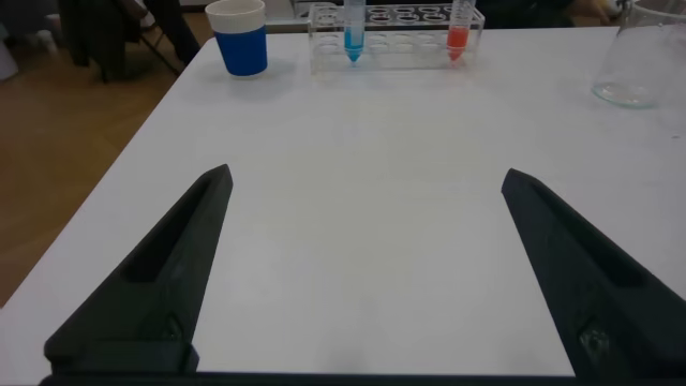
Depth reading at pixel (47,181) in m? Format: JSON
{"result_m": 1.451}
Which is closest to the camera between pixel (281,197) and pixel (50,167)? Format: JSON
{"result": "pixel (281,197)"}
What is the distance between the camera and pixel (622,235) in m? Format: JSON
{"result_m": 0.282}
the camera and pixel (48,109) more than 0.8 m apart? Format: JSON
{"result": true}
